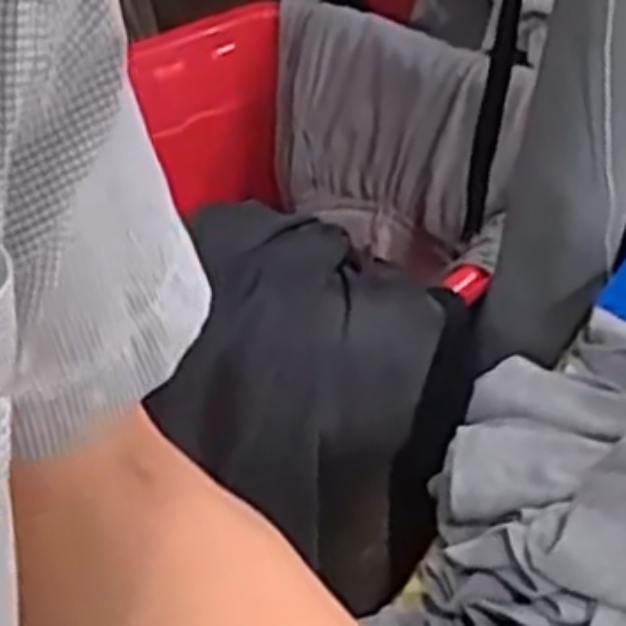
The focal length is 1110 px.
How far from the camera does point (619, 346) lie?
85.3cm

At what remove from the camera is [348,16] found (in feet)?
5.967

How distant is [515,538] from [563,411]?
209 millimetres

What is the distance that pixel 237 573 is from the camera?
359 mm

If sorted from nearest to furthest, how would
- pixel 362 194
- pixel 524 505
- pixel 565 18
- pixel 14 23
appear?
pixel 14 23, pixel 524 505, pixel 565 18, pixel 362 194

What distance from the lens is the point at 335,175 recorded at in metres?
1.819

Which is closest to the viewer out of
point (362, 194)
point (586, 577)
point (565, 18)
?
point (586, 577)

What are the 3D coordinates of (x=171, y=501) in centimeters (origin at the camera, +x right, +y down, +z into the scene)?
(-4.5, 6.1, 36.1)

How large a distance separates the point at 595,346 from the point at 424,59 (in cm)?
99.3

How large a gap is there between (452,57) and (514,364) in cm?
100.1

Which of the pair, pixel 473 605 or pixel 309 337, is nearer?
pixel 473 605

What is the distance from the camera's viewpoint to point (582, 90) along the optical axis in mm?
932

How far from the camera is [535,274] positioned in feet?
3.393

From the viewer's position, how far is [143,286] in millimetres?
346

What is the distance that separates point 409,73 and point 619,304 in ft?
3.050

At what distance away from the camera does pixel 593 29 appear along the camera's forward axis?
0.894 meters

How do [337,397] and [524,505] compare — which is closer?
[524,505]

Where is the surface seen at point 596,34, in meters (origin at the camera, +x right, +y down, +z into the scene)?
(0.230, -0.225, 0.892)

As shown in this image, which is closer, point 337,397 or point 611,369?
point 611,369

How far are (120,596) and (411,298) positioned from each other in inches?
30.28

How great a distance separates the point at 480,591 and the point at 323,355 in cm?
43.9

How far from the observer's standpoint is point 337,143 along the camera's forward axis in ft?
5.952

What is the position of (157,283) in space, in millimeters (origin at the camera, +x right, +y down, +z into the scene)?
(-49, -10, 353)
